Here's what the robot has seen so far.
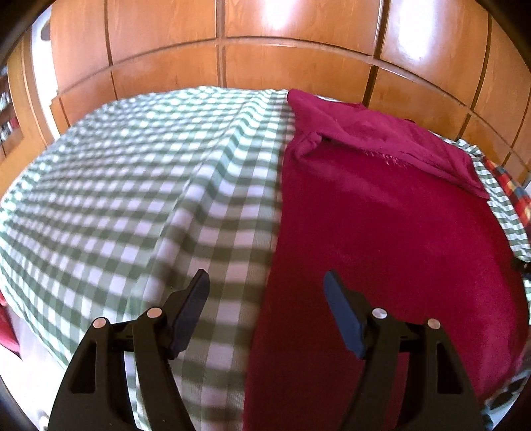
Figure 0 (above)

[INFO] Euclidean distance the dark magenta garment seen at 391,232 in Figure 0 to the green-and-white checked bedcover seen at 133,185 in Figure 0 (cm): 28.6
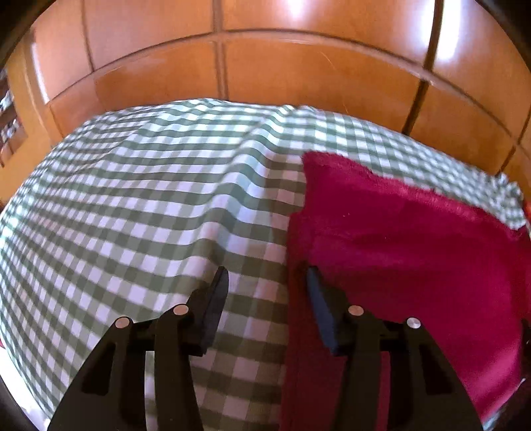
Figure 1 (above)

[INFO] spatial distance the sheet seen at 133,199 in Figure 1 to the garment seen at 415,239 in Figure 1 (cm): 27.5
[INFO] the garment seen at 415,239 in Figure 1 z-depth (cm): 13.4
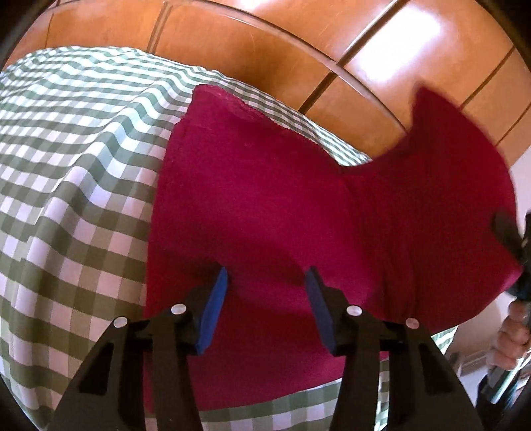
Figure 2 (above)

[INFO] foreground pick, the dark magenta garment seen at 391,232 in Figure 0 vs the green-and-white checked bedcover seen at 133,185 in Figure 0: dark magenta garment
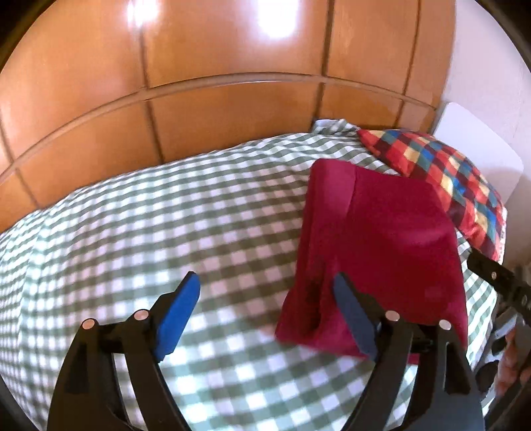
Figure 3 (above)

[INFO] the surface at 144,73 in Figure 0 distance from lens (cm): 41.9
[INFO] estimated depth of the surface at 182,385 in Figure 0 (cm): 9.1
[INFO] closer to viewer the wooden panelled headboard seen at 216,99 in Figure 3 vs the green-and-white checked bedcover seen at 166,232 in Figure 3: green-and-white checked bedcover
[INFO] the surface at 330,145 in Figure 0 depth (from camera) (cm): 24.8
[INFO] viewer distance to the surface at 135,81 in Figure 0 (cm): 43.6
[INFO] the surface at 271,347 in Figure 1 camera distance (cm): 11.3
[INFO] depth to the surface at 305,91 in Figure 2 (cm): 40.4
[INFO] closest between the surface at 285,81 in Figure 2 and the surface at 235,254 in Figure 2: surface at 235,254 in Figure 2
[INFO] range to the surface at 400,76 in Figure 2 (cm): 33.3
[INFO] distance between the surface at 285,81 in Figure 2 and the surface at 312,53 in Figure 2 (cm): 9.7
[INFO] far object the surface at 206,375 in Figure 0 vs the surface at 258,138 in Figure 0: surface at 258,138 in Figure 0
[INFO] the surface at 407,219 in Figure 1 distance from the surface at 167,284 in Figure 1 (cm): 19.6
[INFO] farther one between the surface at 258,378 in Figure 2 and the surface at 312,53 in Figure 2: surface at 312,53 in Figure 2
